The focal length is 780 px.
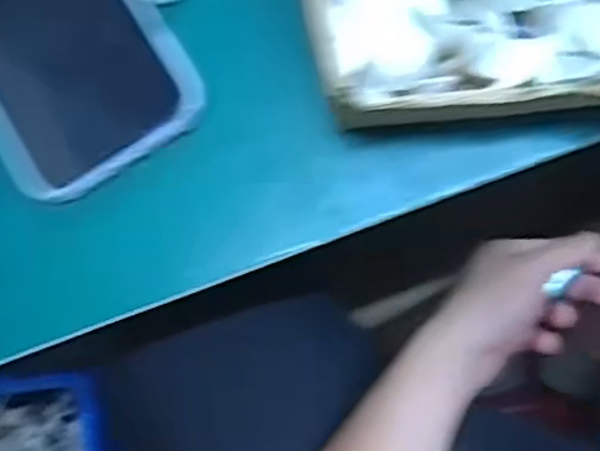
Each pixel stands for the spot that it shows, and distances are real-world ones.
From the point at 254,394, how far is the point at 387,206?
0.744 ft

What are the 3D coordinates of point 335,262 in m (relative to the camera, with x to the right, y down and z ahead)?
(0.026, 0.027, 0.576)

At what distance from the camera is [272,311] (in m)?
0.539

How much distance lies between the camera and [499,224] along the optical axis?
82.0 centimetres

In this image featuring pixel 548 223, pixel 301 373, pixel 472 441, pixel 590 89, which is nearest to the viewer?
pixel 590 89

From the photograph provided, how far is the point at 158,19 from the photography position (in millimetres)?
330

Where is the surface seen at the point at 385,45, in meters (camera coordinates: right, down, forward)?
(0.035, -0.073, 0.313)

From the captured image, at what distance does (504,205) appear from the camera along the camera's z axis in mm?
815

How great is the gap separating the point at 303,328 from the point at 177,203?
0.227 metres

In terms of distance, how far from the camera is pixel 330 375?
55.5cm

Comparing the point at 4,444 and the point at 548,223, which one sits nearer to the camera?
the point at 548,223

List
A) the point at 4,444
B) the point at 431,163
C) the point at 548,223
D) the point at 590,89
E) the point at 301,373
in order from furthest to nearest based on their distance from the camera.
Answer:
1. the point at 4,444
2. the point at 548,223
3. the point at 301,373
4. the point at 431,163
5. the point at 590,89

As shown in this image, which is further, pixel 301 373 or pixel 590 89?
pixel 301 373

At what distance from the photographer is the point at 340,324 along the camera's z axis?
0.573 m

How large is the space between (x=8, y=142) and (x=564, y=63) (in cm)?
23.1

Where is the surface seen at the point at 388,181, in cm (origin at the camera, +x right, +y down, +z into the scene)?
(3.8, -1.9, 33.7)

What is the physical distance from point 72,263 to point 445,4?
0.194m

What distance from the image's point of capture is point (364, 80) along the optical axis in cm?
30.4

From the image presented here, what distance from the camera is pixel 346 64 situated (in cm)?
31.3

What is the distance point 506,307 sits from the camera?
501 millimetres

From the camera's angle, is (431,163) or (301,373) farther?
(301,373)

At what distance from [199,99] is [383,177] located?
0.086 m

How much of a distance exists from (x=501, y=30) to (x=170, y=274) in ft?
0.568
